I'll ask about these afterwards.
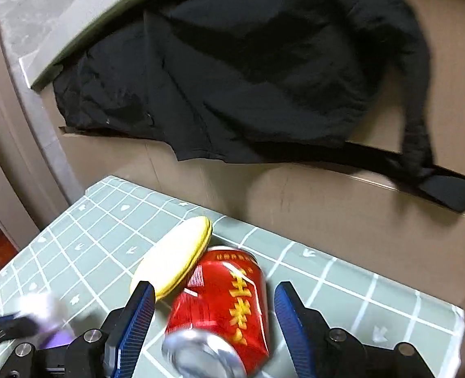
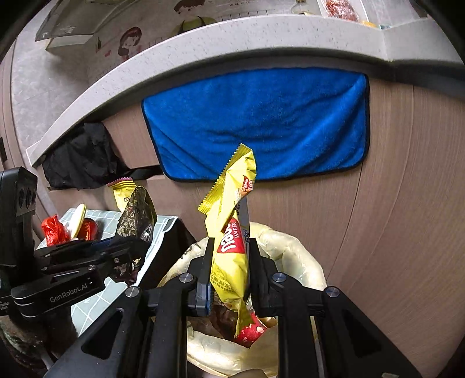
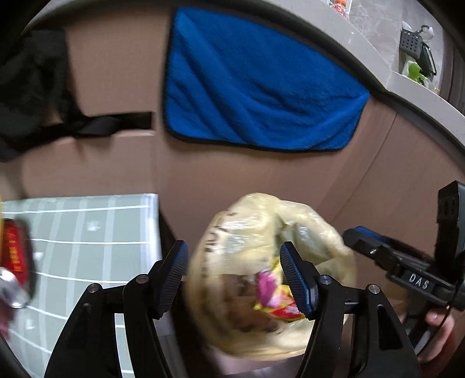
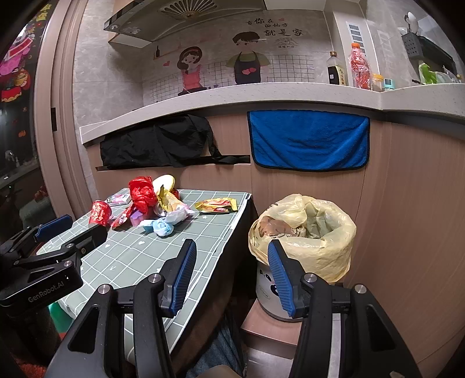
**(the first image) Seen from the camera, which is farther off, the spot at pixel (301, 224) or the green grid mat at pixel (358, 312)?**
the spot at pixel (301, 224)

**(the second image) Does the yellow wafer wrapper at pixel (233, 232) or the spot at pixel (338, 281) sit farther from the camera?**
the spot at pixel (338, 281)

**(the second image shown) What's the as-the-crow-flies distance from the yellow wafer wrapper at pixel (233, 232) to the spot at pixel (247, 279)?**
26 millimetres

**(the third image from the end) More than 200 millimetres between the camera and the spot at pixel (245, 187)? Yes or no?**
no

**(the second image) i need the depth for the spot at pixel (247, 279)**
77 millimetres

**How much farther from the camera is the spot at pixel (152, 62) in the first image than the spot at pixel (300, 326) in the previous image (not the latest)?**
66 millimetres

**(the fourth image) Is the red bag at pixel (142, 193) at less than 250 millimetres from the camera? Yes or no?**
no

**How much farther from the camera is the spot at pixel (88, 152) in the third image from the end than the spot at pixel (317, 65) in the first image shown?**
191 millimetres

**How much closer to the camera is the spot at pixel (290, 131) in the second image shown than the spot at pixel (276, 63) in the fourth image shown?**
575 millimetres

